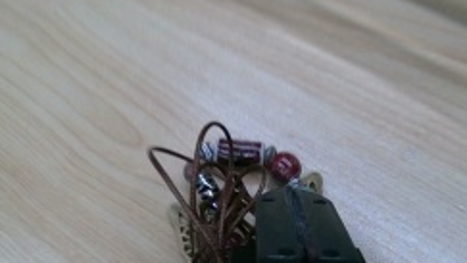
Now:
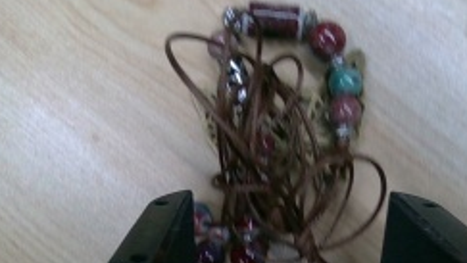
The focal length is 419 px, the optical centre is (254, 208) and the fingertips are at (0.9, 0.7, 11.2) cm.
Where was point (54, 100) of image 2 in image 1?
[39, 222]
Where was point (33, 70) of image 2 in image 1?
[26, 197]
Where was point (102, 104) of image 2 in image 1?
[83, 223]
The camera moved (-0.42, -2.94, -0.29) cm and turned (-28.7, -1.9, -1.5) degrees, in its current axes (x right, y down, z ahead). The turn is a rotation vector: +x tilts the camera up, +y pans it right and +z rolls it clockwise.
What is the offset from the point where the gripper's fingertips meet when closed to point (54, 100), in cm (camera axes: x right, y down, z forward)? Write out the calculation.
Same point in image 1: (39, 222)
Lens distortion: small
Corrected for the turn = (39, 222) rotated by (28.7, 1.9, 1.5) degrees = (34, -8)
Disparity in y = -8 − 100 = -108 px
Pixels from centre = -8 − 208 = -216 px
Depth = (focal length × move down − pixels from centre × move ahead) ÷ disparity = (419 × (-2.94) − (-216) × (-0.29)) ÷ (-108) = (-1231.86 − 62.64) ÷ (-108) = -1294.5 ÷ (-108) = 12.0 cm
Right of the camera = (x − centre x) × depth ÷ focal length = (54 − 254) × 12.0 ÷ 419 = -5.7 cm
Down from the camera = (y − centre y) × depth ÷ focal length = (100 − 208) × 12.0 ÷ 419 = -3.1 cm
Offset = (right, down, depth) − fingertips = (-5.7, -3.1, 12.0) − (0.9, 0.7, 11.2) = (-6.6, -3.8, 0.8) cm
Is that point where the fingertips would close? no
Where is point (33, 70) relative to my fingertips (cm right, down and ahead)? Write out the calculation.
Same point in image 1: (26, 197)
Lens distortion: small
Corrected for the turn = (26, 197) rotated by (28.7, 1.9, 1.5) degrees = (13, -41)
Disparity in y = -41 − 70 = -111 px
Pixels from centre = -41 − 208 = -249 px
Depth = (focal length × move down − pixels from centre × move ahead) ÷ disparity = (419 × (-2.94) − (-249) × (-0.29)) ÷ (-111) = (-1231.86 − 72.21) ÷ (-111) = -1304.07 ÷ (-111) = 11.7 cm
Right of the camera = (x − centre x) × depth ÷ focal length = (33 − 254) × 11.7 ÷ 419 = -6.2 cm
Down from the camera = (y − centre y) × depth ÷ focal length = (70 − 208) × 11.7 ÷ 419 = -3.9 cm
Offset = (right, down, depth) − fingertips = (-6.2, -3.9, 11.7) − (0.9, 0.7, 11.2) = (-7.1, -4.6, 0.5) cm
Is that point where the fingertips would close? no
